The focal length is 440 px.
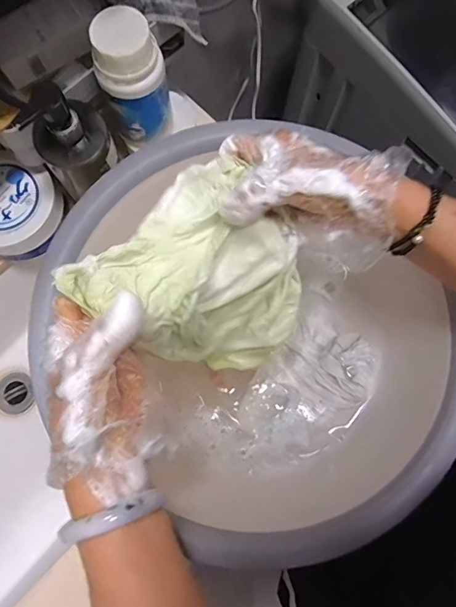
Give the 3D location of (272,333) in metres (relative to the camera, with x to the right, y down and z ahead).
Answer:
(0.041, 0.029, 0.414)

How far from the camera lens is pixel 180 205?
0.367m

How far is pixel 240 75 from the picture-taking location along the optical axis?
838mm

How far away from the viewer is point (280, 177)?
0.310 metres

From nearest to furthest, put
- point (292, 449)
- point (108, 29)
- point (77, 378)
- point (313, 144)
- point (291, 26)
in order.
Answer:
point (77, 378), point (313, 144), point (108, 29), point (292, 449), point (291, 26)

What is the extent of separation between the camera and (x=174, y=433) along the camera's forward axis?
449mm

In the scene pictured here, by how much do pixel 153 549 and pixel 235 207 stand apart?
0.238 m

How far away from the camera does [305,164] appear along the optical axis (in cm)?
31.1

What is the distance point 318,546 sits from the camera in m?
0.340

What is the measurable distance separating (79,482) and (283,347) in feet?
0.859

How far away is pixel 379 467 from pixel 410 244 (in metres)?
0.226

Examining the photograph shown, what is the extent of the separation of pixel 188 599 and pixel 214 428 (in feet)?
0.648

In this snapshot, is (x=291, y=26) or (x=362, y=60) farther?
(x=291, y=26)

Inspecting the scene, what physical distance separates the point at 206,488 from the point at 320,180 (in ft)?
0.958

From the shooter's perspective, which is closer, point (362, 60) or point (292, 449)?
point (292, 449)

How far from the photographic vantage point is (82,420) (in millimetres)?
275

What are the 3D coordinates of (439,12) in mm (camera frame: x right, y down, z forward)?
(430, -594, 898)

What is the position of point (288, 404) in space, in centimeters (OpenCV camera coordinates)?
(6.3, 10.7, 46.6)

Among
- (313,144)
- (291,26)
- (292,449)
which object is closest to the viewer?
(313,144)

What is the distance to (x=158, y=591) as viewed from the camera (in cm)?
26.2

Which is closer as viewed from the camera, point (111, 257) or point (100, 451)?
point (100, 451)

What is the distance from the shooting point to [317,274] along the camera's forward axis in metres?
0.500

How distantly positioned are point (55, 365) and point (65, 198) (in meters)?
0.281
